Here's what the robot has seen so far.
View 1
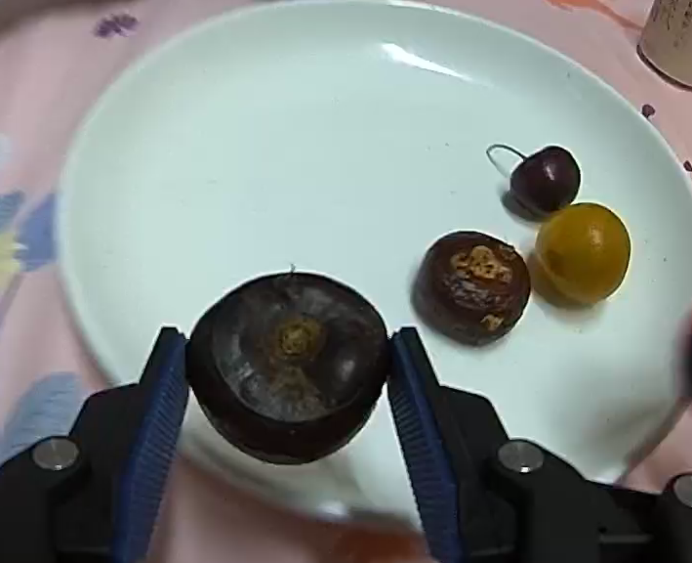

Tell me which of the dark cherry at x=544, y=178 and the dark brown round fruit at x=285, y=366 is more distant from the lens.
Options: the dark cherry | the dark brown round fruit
the dark cherry
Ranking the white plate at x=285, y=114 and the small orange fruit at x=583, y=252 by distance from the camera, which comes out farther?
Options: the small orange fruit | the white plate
the white plate
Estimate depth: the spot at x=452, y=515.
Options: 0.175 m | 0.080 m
0.080 m
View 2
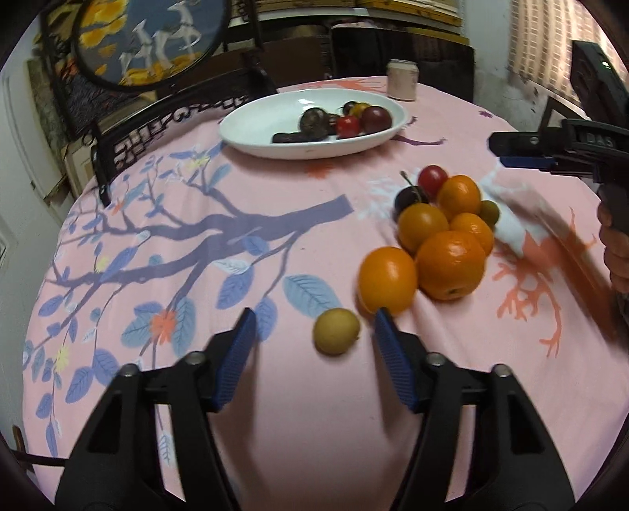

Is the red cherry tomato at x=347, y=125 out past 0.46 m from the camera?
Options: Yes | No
No
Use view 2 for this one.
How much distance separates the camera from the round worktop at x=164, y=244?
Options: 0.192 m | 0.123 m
0.192 m
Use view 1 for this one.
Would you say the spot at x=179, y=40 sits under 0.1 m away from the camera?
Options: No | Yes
No
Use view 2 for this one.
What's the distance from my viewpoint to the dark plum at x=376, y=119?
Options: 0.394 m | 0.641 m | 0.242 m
0.242 m
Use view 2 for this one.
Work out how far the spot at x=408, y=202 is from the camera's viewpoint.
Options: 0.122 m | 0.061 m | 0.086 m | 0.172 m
0.172 m
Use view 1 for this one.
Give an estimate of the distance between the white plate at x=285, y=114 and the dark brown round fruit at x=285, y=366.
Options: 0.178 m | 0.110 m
0.178 m
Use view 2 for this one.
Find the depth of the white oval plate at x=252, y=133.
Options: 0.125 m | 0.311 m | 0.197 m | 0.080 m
0.311 m
